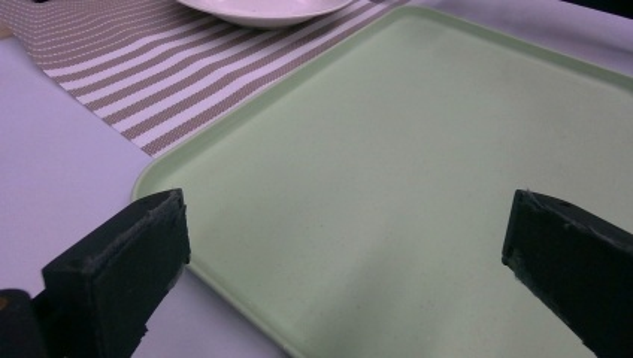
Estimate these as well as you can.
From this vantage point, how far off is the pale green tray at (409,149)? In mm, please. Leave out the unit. 232
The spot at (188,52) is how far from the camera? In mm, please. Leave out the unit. 296
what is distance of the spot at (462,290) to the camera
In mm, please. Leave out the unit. 168
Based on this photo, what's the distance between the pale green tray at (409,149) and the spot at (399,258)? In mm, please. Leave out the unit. 88
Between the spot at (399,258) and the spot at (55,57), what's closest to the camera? spot at (399,258)
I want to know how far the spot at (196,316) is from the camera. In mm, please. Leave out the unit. 151
